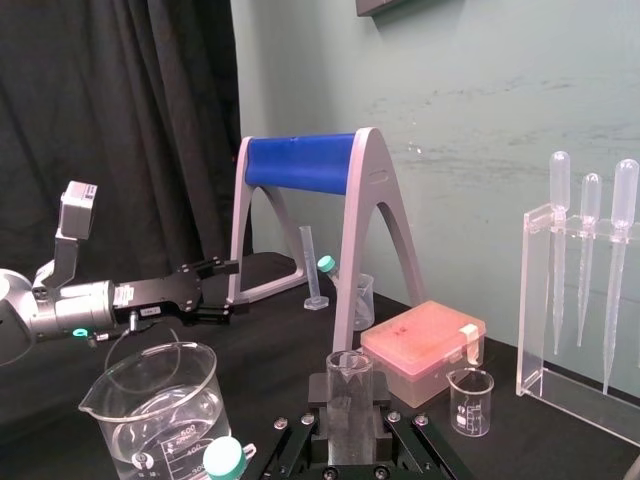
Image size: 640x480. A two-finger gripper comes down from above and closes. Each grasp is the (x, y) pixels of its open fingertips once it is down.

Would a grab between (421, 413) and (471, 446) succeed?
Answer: No

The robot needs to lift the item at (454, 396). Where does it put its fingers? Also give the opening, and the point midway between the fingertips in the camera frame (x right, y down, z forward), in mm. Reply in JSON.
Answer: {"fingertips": [[437, 401], [506, 409]], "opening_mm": 61, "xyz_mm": [138, 150, 367]}

